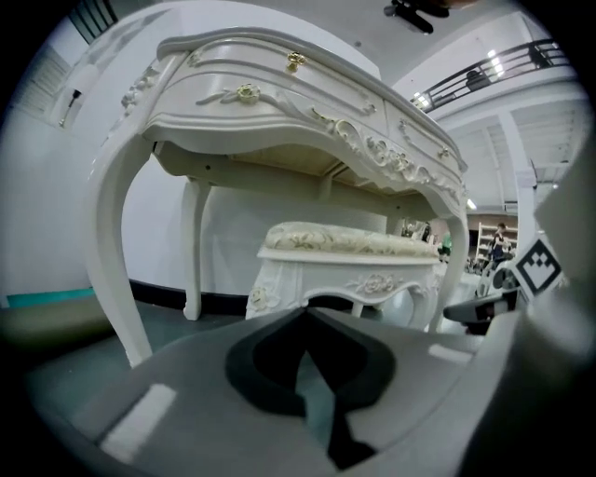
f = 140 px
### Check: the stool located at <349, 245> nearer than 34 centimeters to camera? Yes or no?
yes

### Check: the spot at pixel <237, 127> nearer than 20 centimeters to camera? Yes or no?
yes

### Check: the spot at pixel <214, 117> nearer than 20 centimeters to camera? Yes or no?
yes

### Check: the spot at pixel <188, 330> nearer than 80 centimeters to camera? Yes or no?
yes

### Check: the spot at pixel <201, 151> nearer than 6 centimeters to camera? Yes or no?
no

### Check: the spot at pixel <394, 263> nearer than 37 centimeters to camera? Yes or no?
yes

